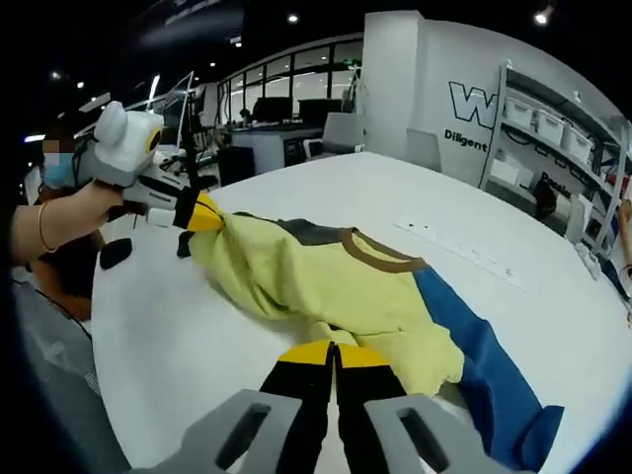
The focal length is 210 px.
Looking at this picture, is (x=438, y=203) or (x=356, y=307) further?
(x=438, y=203)

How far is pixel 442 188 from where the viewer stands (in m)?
0.630

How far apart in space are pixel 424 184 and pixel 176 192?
69.5cm

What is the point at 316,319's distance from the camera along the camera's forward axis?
201 mm

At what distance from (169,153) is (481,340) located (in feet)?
2.510

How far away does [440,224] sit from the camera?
410 millimetres

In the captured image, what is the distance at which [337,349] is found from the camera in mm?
102

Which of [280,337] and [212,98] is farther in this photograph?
[212,98]

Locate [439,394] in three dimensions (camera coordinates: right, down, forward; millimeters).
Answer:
(110, 144, 144)

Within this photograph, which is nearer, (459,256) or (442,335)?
(442,335)

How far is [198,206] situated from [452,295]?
34.1 centimetres

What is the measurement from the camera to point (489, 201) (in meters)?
0.598

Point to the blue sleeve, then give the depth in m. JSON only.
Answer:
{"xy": [484, 366], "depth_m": 0.154}

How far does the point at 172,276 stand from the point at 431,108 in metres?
2.724

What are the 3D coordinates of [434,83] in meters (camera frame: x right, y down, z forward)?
(1.254, -1.918, 1.621)

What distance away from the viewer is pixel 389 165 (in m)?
0.801

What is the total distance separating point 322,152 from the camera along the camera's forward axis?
6.907ft

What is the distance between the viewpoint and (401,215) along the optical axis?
427 mm
